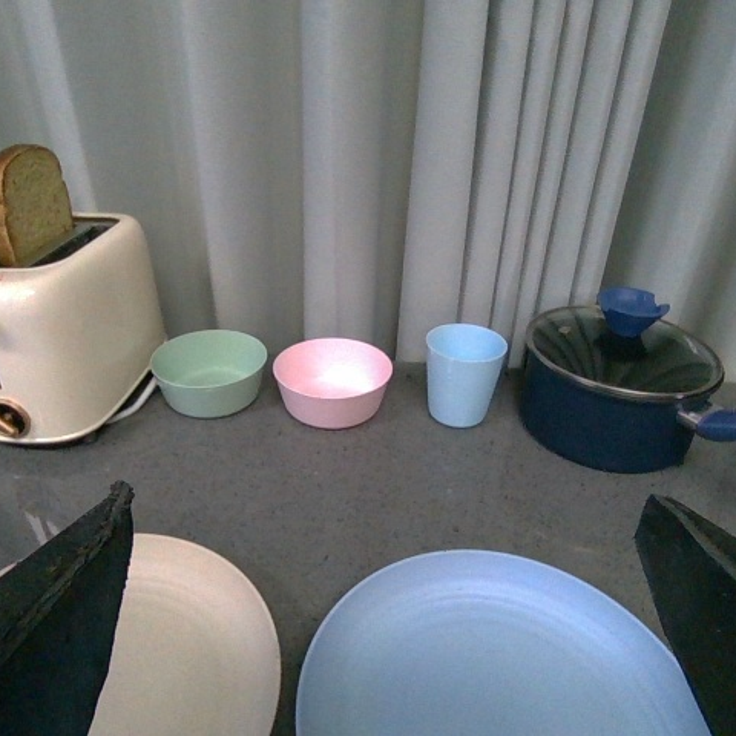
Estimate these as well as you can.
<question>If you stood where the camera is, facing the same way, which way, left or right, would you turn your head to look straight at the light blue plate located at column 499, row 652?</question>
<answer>right</answer>
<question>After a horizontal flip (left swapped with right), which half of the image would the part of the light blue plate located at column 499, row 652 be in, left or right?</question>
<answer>left</answer>
